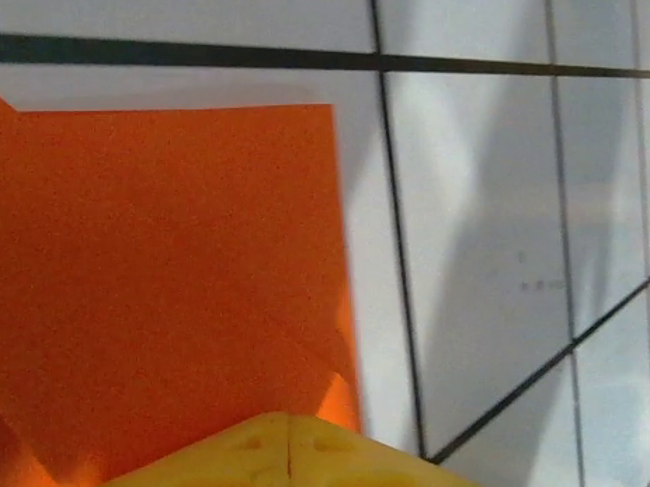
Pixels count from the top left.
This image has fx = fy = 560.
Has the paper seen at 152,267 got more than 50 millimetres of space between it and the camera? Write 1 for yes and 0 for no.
1
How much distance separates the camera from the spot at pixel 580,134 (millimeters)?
218 millimetres
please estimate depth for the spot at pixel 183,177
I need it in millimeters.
80 millimetres
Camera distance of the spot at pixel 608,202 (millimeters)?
242 millimetres
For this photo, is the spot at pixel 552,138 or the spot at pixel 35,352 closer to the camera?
the spot at pixel 35,352
